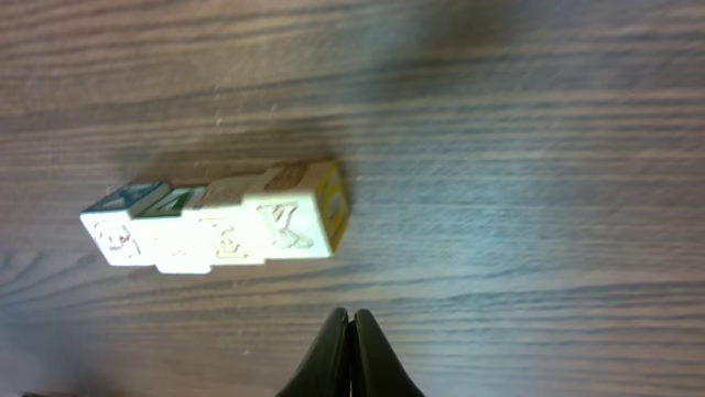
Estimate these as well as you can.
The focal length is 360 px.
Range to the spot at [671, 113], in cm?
11.3
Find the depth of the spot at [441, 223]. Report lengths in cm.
15.4
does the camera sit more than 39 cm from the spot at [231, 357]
no
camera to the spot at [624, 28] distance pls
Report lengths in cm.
10.5
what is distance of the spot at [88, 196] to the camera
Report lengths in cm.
20.0
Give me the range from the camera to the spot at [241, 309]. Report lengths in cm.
21.8
